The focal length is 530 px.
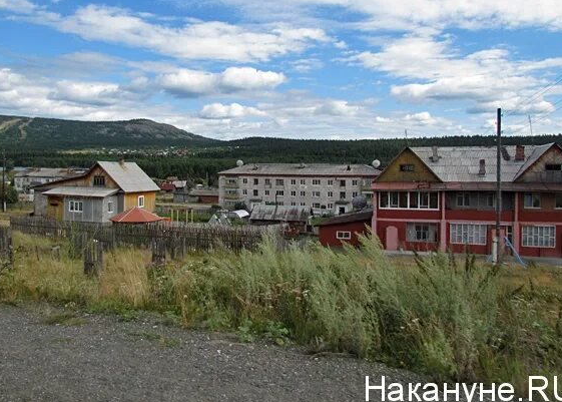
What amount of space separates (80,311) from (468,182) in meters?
32.2

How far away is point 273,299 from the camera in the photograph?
248 inches

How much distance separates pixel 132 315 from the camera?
6.33m

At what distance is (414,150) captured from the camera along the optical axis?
37558mm

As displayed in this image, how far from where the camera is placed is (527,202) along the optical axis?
34454 millimetres

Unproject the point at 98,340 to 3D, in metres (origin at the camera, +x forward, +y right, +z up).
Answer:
(5.41, -1.86, -1.42)

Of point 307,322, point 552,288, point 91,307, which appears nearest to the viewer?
point 307,322

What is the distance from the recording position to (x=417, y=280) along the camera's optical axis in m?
5.66

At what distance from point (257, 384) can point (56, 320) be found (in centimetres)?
311

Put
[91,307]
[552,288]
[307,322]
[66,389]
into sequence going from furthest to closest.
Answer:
[552,288] → [91,307] → [307,322] → [66,389]

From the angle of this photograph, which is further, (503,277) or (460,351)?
(503,277)

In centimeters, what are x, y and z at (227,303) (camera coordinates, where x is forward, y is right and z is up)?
(650, -65, -125)

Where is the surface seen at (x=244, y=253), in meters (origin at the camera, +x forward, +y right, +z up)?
(7.15, -0.49, -0.70)

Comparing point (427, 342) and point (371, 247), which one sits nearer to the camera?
point (427, 342)

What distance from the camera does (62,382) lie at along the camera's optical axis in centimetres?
424

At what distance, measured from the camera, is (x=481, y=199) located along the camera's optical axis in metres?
35.1

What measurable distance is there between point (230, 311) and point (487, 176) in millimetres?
32505

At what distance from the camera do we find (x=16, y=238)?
1600 centimetres

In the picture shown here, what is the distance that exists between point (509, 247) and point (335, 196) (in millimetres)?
46448

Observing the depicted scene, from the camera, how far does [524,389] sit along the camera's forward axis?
4.18 meters

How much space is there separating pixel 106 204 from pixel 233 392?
42.3 m

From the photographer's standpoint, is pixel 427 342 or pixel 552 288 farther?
pixel 552 288

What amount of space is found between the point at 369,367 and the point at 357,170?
74053 millimetres
